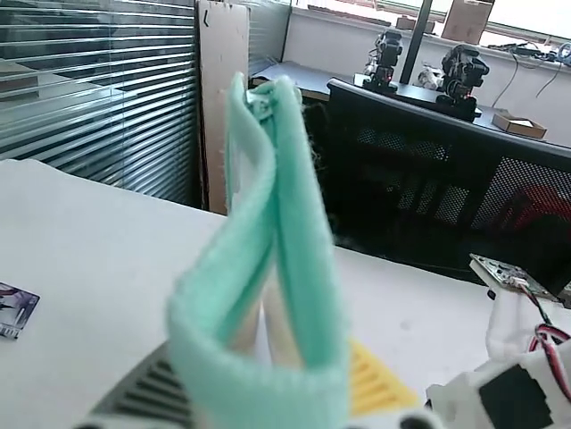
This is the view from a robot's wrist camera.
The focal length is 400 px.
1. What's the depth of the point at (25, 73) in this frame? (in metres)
~0.637 metres.
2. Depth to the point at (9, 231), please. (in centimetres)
~45.3 centimetres.
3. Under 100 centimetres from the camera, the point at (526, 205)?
Yes.
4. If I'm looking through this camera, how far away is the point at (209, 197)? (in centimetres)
~110.8 centimetres.
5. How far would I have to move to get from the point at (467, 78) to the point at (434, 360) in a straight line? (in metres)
~0.873 metres.
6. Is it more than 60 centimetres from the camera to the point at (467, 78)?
Yes.
